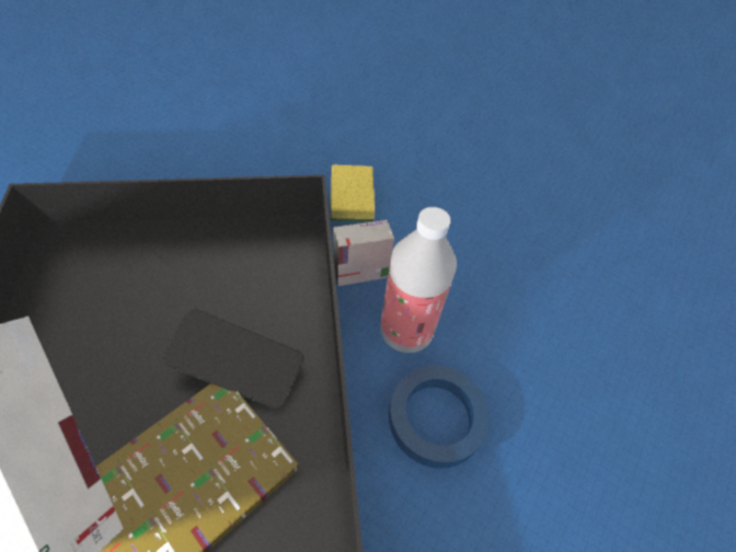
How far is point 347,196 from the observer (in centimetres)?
72.0

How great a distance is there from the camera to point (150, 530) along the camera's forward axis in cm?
45.1

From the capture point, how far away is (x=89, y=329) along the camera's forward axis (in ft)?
1.932

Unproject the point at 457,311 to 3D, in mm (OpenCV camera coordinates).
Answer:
(119, 48, 641)

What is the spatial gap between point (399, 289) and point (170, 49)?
0.783 metres

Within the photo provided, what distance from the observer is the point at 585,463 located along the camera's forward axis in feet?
1.741

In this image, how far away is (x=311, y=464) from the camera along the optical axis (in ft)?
1.674

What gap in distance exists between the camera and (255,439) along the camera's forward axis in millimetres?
505

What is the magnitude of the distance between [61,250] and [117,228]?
0.241ft

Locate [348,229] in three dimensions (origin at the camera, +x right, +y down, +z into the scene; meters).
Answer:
(-0.024, -0.058, 0.603)

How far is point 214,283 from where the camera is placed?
64.0cm

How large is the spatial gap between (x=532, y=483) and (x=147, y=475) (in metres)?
0.396

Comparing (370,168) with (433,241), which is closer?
(433,241)

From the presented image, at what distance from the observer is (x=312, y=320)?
2.020 feet

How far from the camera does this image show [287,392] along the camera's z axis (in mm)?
544

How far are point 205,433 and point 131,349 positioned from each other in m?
0.151

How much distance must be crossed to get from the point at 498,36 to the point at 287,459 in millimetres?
1025

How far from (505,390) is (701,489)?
0.230m

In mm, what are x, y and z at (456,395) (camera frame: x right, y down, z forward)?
(105, 142, 568)
